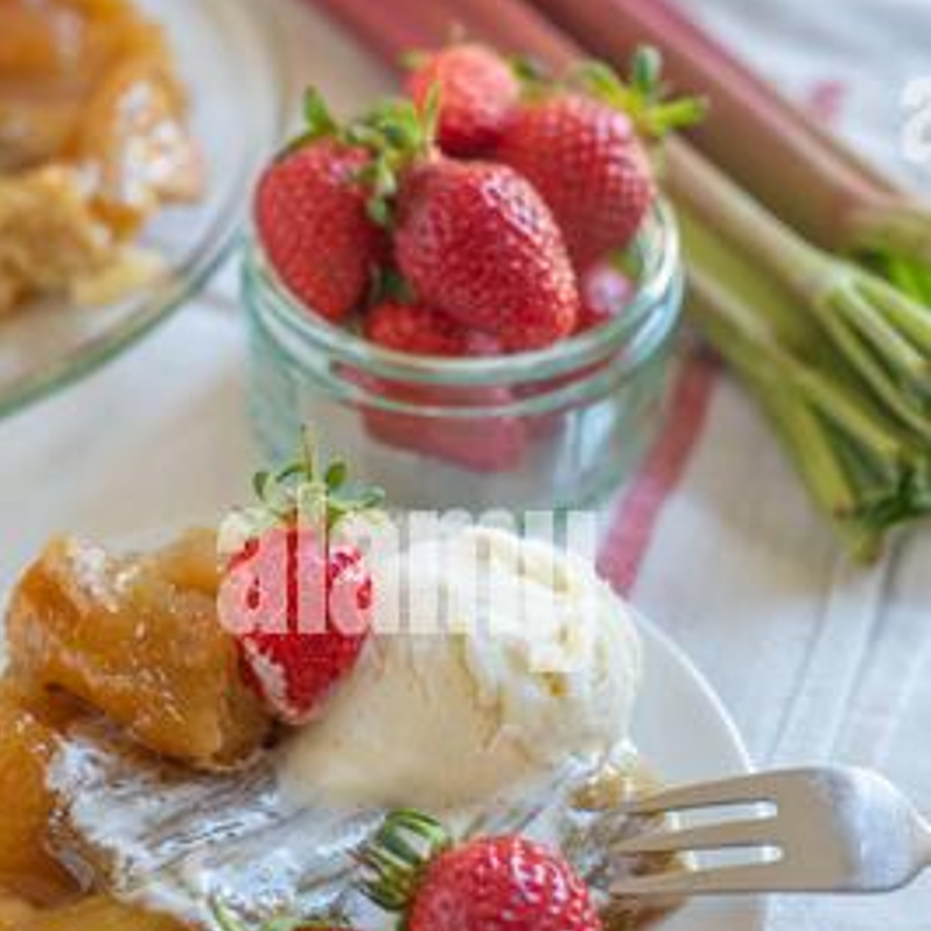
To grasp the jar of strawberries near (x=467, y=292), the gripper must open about 9 cm.
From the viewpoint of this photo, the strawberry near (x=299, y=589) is 56 cm away.
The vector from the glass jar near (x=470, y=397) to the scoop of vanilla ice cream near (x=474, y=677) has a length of 10 cm.
